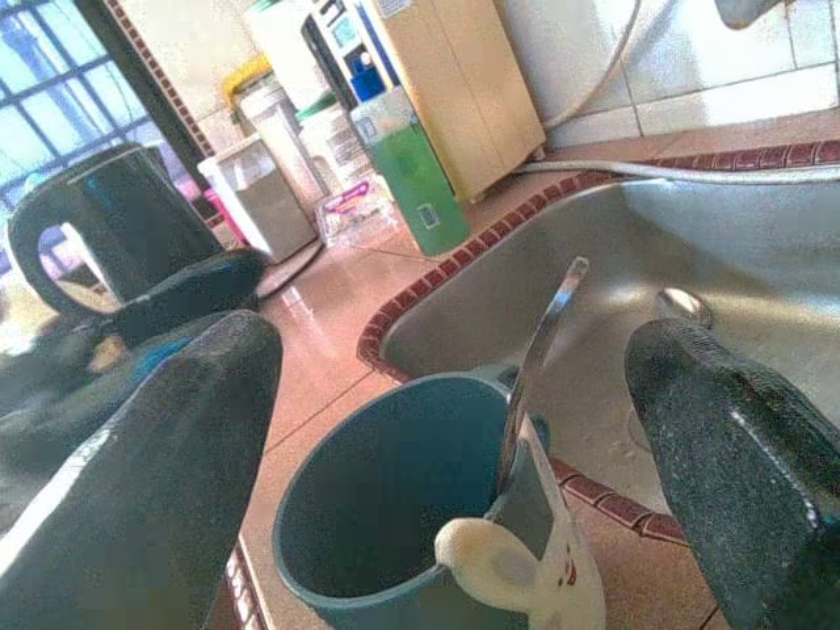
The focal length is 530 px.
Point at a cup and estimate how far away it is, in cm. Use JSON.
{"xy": [508, 563], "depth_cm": 12.6}
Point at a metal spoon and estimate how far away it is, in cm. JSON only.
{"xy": [541, 341], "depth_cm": 9.1}
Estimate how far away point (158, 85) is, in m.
1.010
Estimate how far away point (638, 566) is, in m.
0.193
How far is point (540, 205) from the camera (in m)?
0.575
